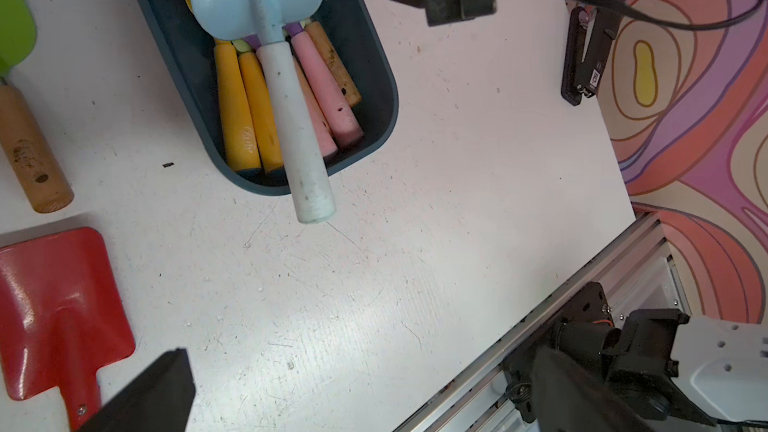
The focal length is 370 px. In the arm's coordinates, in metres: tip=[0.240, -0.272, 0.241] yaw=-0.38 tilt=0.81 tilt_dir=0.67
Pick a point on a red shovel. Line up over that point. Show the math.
Red shovel: at (61, 329)
Going straight down, the gripper lands at: (227, 289)
Error right in the image ≈ -0.103 m
Error up in the image ≈ -0.018 m
Image right, in the arm's axes = (cos(yaw), sin(yaw)) = (cos(-0.38), sin(-0.38)) = (0.929, -0.371)
Image up, in the arm's axes = (-sin(yaw), cos(yaw)) = (0.371, 0.929)
Move = error right × image right + error up × image up = -0.103 × (0.929, -0.371) + (-0.018) × (0.371, 0.929) = (-0.102, 0.021) m
Target = tip + move = (0.240, -0.272) + (-0.102, 0.021) = (0.138, -0.251) m
Length of the move = √((-0.102)² + 0.021²) = 0.104 m
Lined up already (within 0.02 m)? 0.104 ≥ 0.02, so no
